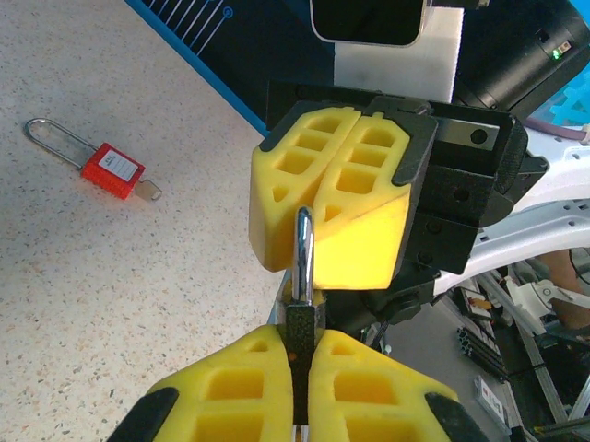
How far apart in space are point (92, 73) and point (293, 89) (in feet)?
1.243

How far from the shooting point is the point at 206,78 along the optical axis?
2.045 ft

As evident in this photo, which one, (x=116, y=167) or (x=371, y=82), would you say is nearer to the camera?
(x=371, y=82)

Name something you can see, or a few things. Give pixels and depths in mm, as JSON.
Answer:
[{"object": "red padlock", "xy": [111, 170], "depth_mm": 336}]

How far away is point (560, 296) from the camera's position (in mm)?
1171

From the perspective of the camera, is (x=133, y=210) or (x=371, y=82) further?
(x=133, y=210)

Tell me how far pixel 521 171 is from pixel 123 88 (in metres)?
0.443

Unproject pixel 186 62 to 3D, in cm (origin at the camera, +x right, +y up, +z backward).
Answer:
(-18.1, 26.5, -59.7)

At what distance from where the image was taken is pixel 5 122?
0.311 meters

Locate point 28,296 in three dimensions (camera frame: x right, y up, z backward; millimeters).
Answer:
(-187, -54, -249)

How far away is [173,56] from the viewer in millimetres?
580

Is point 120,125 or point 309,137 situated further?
point 120,125

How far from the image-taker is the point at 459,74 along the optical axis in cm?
18.9

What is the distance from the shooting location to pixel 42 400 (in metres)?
0.223

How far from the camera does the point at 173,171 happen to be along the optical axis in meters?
0.425

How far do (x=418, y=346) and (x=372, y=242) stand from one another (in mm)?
586

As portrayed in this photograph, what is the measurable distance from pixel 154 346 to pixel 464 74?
0.291 metres

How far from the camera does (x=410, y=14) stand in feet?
0.400
